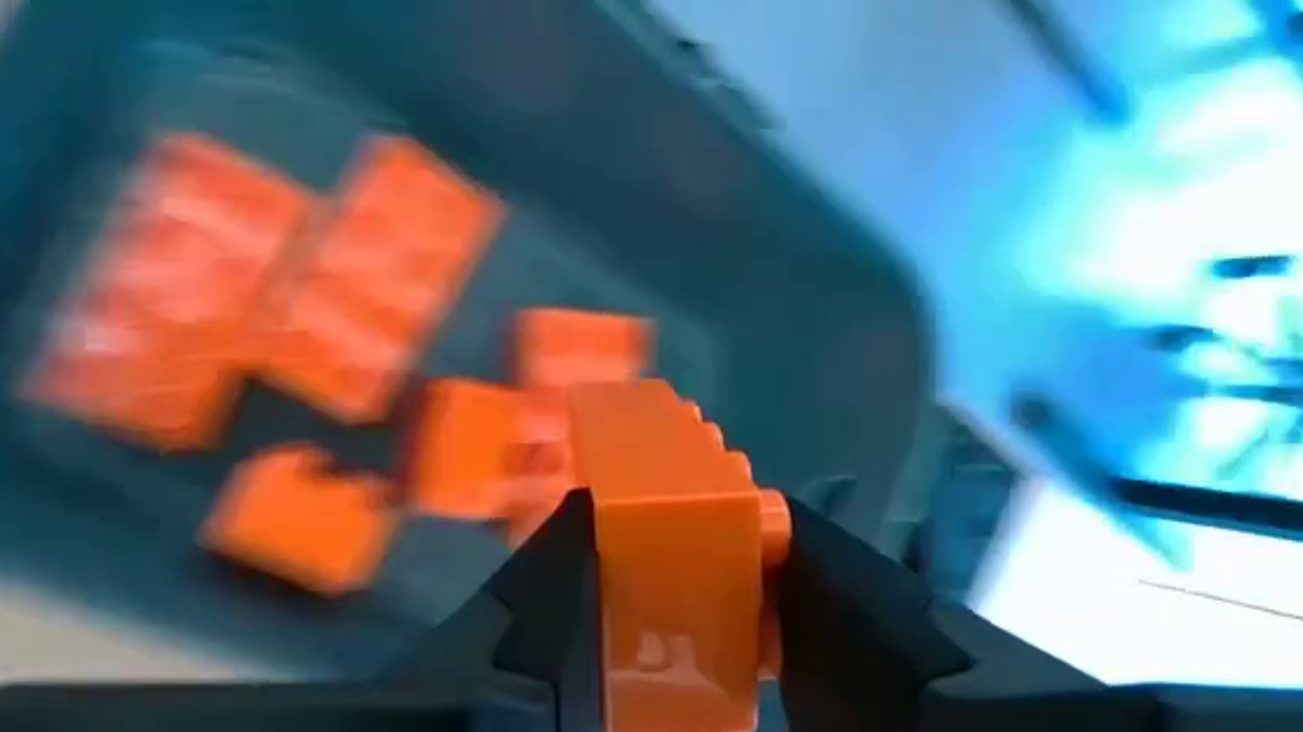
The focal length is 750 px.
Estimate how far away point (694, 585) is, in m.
0.089
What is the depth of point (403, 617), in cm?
21.1
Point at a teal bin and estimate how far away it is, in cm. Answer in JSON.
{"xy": [548, 93], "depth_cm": 17.5}
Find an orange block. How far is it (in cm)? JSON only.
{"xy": [296, 523], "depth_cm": 17.3}
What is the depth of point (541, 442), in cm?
20.0
